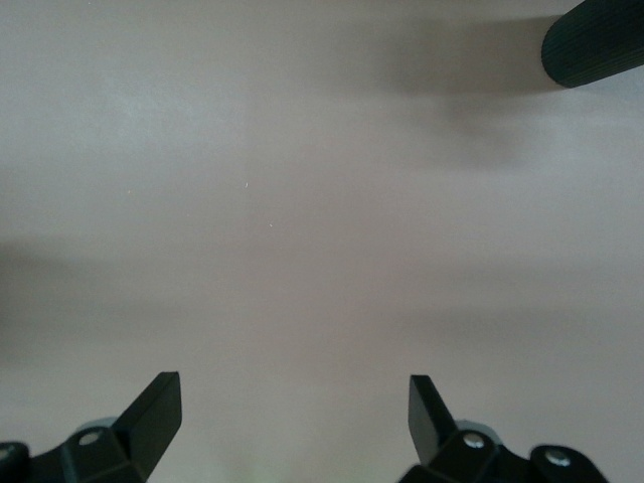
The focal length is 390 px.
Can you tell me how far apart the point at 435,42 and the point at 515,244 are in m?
0.308

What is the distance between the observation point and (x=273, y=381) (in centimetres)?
62.3

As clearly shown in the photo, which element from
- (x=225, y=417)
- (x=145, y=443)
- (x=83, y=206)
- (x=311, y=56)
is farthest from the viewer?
(x=225, y=417)

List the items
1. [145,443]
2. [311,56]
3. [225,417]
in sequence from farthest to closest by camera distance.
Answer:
[225,417] > [311,56] > [145,443]

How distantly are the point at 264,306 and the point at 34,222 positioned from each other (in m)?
0.367

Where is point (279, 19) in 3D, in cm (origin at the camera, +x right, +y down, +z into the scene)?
(-6.1, -30.3, 52.3)

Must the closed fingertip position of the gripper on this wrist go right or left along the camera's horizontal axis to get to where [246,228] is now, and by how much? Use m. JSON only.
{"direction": "left", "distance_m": 0.105}

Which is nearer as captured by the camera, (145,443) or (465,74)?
(145,443)

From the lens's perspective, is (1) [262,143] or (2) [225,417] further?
(2) [225,417]

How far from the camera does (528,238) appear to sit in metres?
0.573

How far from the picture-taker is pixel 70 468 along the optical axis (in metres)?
0.097

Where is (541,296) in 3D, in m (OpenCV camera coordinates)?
(0.331, 0.081, 0.588)

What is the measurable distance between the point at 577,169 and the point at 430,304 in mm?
286

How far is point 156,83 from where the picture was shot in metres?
0.541

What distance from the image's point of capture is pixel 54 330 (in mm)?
612

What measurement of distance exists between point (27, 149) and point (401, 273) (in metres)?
0.578

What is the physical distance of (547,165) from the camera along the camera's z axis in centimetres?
55.3

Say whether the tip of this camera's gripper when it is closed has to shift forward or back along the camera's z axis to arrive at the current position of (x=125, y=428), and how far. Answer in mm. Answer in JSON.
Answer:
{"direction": "back", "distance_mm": 49}

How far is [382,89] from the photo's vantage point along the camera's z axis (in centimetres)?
53.8

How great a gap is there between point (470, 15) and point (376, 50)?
13.3 centimetres

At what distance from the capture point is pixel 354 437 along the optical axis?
2.095ft

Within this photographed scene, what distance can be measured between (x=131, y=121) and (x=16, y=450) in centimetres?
52.3

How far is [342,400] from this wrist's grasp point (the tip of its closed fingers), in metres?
0.504

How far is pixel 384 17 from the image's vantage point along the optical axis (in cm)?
52.1

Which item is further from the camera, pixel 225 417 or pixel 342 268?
pixel 225 417

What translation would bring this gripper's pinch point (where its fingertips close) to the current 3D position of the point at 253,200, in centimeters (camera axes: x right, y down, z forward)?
(-9.3, -12.2, 40.5)

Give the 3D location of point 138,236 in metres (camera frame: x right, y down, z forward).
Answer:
(-0.280, -0.009, 0.582)
